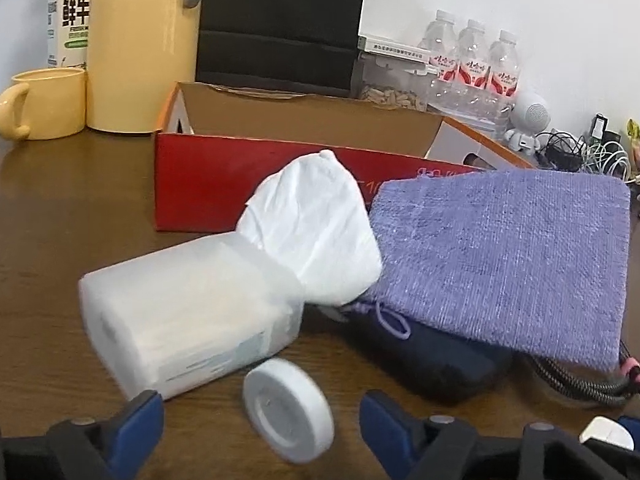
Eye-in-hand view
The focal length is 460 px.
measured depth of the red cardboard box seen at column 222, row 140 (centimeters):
27.9
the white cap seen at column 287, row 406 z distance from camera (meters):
0.156
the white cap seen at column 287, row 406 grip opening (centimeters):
3.9
